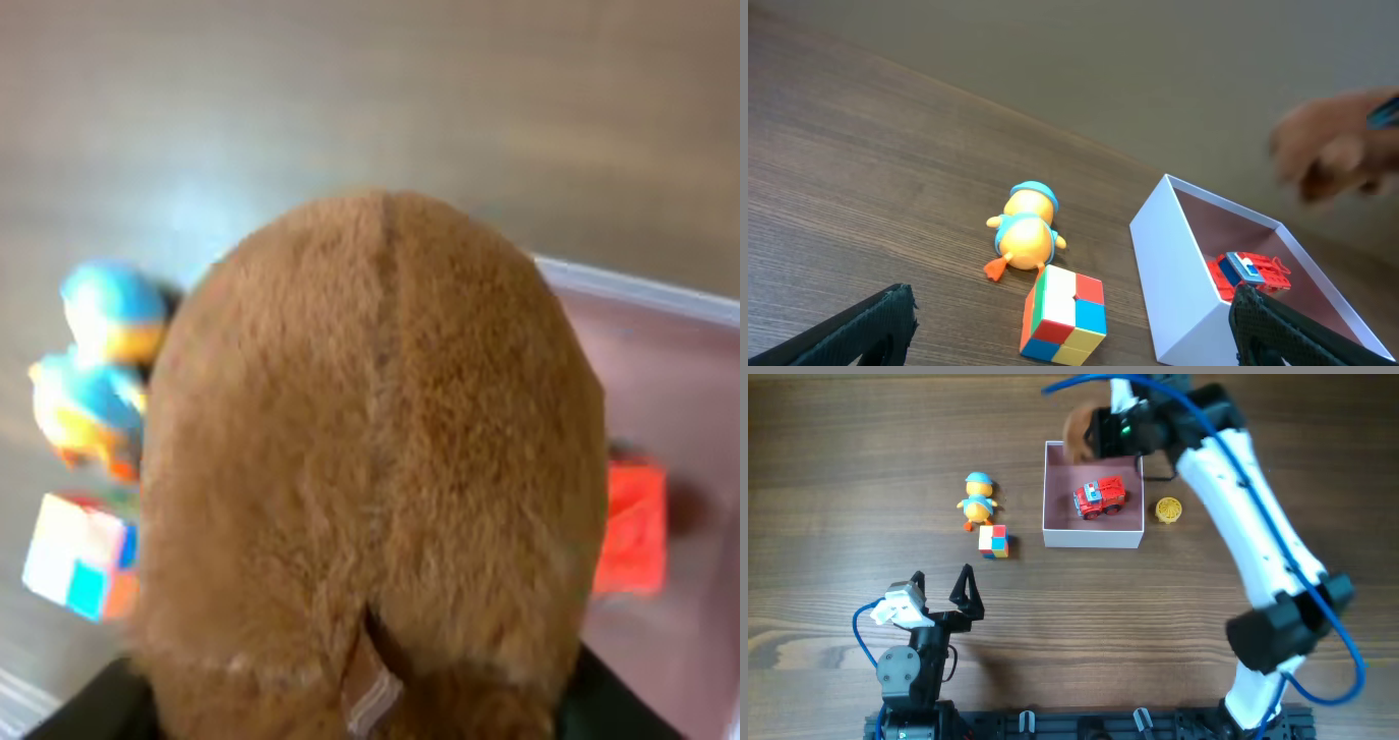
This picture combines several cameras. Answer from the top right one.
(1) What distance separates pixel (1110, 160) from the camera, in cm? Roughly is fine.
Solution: 60 centimeters, roughly.
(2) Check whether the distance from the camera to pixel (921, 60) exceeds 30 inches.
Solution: No.
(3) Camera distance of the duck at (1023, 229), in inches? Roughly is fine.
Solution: The duck at (1023, 229) sits about 12 inches away.
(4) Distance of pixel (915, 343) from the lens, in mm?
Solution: 221 millimeters, roughly.
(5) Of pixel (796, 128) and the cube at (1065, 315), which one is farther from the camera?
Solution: Pixel (796, 128), by depth.
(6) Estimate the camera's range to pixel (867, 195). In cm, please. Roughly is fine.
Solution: 30 centimeters from the camera.
